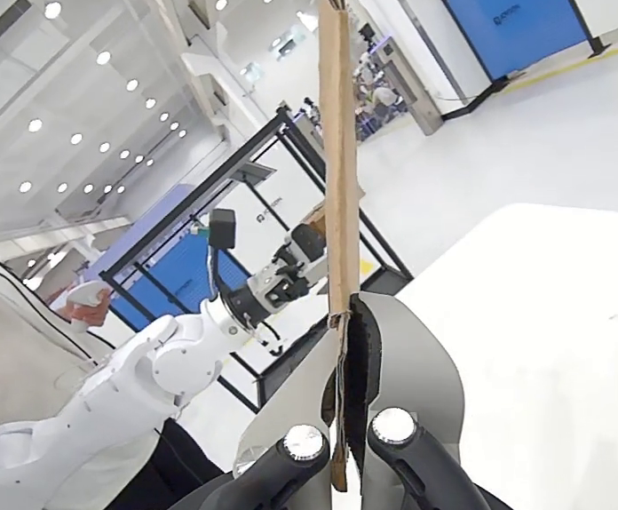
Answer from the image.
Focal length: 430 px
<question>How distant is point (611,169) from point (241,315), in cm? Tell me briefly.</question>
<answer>Going straight from point (241,315) to point (611,169) covers 207.9 cm.</answer>
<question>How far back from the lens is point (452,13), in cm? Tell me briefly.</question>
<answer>From where the picture was taken, point (452,13) is about 411.8 cm away.</answer>
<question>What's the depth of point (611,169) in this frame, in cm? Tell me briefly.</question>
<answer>Point (611,169) lies at roughly 189.0 cm from the camera.</answer>
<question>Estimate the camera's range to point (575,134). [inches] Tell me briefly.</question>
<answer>The depth of point (575,134) is 96.1 in.</answer>
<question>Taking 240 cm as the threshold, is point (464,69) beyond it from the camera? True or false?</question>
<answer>True.</answer>
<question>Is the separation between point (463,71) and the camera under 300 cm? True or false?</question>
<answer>False.</answer>
